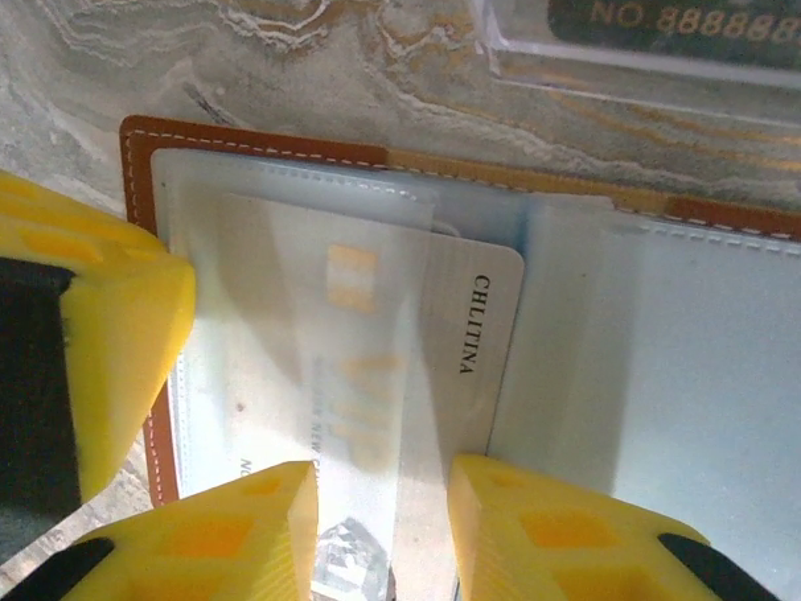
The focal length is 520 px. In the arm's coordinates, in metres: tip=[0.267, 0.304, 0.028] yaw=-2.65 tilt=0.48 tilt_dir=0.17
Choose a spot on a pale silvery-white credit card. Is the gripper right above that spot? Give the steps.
Pale silvery-white credit card: pixel (473, 324)
Spot straight below the gripper: (399, 463)
Offset right in the image ≈ 0.014 m
Offset up in the image ≈ 0.031 m
Image right, in the arm's axes = (cos(yaw), sin(yaw)) = (cos(-2.65), sin(-2.65)) = (-0.882, -0.472)
Image up, in the arm's axes = (-sin(yaw), cos(yaw)) = (0.472, -0.882)
Move = offset right × image right + offset up × image up = 0.014 × (-0.882, -0.472) + 0.031 × (0.472, -0.882) = (0.002, -0.034) m
New position = tip + move = (0.267, 0.304) + (0.002, -0.034) = (0.269, 0.270) m
Length of the move = √(0.002² + (-0.034)²) = 0.034 m
Lined up (within 0.02 m)? 0.034 ≥ 0.02, so no
